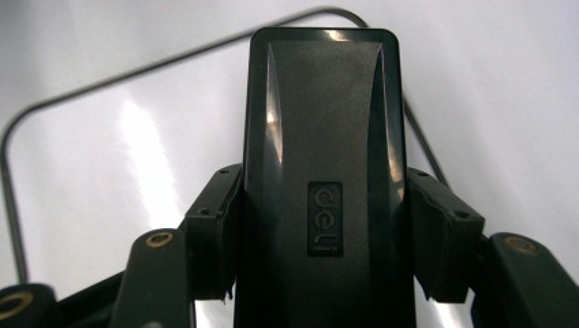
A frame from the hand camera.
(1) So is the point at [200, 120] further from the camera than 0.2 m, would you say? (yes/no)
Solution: No
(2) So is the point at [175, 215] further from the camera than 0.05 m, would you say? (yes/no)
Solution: Yes
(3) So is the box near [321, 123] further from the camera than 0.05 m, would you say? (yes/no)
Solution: Yes
